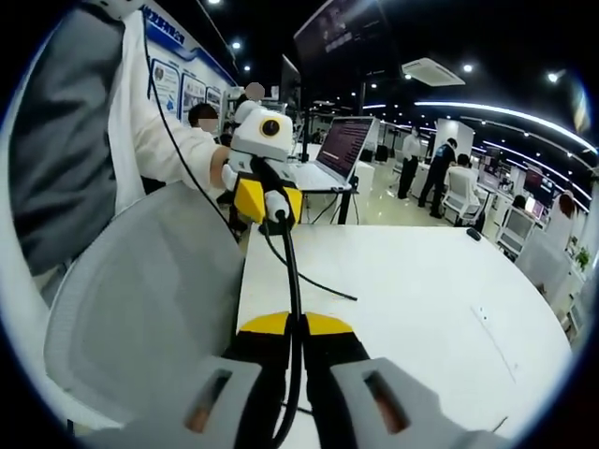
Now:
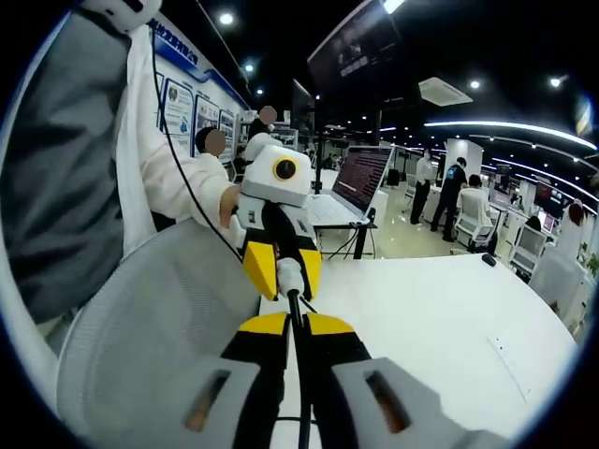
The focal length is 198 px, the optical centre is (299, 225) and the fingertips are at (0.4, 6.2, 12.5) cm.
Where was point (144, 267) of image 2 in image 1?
[134, 224]
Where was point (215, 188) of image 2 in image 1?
[205, 151]
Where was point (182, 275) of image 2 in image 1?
[170, 233]
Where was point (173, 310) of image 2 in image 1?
[161, 266]
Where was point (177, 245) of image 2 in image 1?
[166, 205]
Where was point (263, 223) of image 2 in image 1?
[252, 169]
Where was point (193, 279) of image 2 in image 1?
[180, 237]
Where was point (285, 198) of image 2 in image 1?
[271, 153]
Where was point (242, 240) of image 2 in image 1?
[234, 182]
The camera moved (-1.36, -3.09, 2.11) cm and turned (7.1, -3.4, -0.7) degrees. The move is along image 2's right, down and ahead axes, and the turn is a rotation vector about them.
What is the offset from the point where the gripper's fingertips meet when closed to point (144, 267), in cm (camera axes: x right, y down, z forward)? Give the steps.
Match in image 1: (134, 224)
Lens distortion: too large to triangulate
Estimated depth ≈ 18.7 cm
Right of the camera ≈ -19.5 cm
Down from the camera ≈ 5.3 cm
From the fingertips = (right, down, depth) - fingertips = (-19.5, 5.3, 18.7) - (0.4, 6.2, 12.5) = (-19.9, -0.9, 6.2) cm
Between the fingers? no
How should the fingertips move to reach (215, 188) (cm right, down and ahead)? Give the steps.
Match in image 1: (205, 151)
Lens distortion: too large to triangulate
Estimated depth ≈ 29.0 cm
Right of the camera ≈ -13.4 cm
Down from the camera ≈ -5.9 cm
From the fingertips = (right, down, depth) - fingertips = (-13.4, -5.9, 29.0) - (0.4, 6.2, 12.5) = (-13.8, -12.1, 16.5) cm
Between the fingers? no
